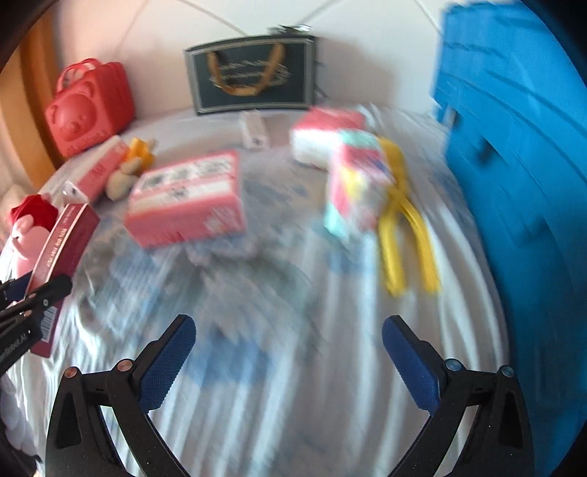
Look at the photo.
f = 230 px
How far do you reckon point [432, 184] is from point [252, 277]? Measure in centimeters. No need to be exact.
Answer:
28 centimeters
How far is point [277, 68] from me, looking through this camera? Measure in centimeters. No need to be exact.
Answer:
35 centimeters
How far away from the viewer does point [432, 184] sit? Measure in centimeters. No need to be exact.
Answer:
27 centimeters
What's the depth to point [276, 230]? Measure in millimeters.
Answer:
221 millimeters
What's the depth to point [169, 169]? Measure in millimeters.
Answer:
203 millimeters
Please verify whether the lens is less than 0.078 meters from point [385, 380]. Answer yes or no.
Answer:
no
